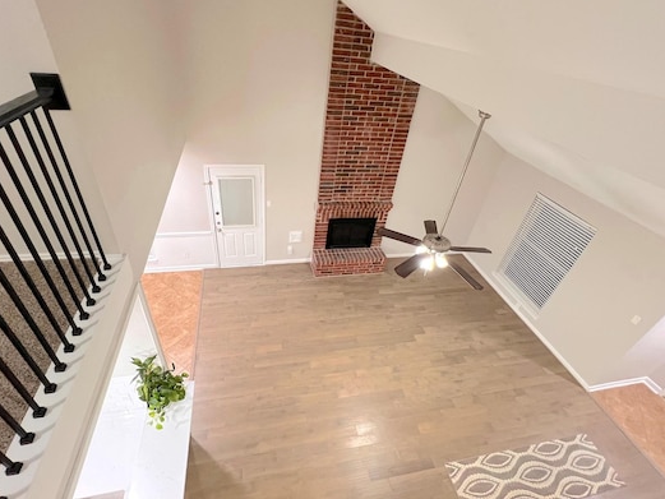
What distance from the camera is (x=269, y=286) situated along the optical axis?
523 centimetres

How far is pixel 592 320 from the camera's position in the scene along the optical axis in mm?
4346

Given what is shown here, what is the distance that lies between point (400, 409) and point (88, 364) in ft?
11.2

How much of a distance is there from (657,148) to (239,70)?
4024mm

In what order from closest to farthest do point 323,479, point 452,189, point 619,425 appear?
point 323,479 → point 619,425 → point 452,189

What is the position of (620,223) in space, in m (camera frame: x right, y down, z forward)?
(3.38, -0.30, 3.97)

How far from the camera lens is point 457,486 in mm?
3347

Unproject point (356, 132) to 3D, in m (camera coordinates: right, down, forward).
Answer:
(0.33, -1.70, 4.70)

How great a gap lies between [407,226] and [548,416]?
131 inches

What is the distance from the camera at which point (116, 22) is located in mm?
2032

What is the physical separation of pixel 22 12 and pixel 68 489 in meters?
2.00

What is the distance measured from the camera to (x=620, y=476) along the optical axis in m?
3.63

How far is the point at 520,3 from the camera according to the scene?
1.28 metres

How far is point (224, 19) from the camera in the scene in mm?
3622

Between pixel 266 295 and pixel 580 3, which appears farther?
pixel 266 295

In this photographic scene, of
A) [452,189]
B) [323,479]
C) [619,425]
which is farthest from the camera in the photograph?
[452,189]

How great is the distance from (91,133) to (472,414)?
4599mm

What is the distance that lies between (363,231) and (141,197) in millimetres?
3830

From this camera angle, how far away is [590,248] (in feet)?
14.2

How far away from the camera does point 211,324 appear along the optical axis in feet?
14.8

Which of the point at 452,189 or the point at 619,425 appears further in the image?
the point at 452,189

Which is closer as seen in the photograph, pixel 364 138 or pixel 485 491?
pixel 485 491

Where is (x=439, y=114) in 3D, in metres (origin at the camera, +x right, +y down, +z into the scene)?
(1.56, -2.00, 4.87)
